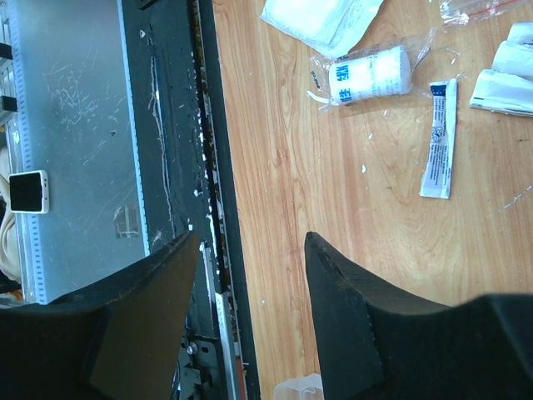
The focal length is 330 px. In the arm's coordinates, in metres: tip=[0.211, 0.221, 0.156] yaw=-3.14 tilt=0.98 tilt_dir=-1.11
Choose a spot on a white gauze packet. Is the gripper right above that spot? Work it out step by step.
White gauze packet: at (330, 25)
Going straight down, the gripper lands at: (352, 217)
Offset right in the picture ≈ -0.015 m
Offset up in the picture ≈ 0.157 m
Picture right, in the arm's axes = (cos(yaw), sin(yaw)) = (cos(-3.14), sin(-3.14)) = (-1.000, -0.002)
Picture up, in the arm's axes = (-sin(yaw), cos(yaw)) = (0.002, -1.000)
Move = offset right × picture right + offset up × picture up = -0.015 × (-1.000, -0.002) + 0.157 × (0.002, -1.000) = (0.015, -0.157) m
Goal = tip + move = (0.211, 0.221) + (0.015, -0.157) = (0.226, 0.064) m
Distance to move = √(0.015² + (-0.157)²) = 0.158 m
Lined up (within 0.02 m)? 0.158 ≥ 0.02, so no
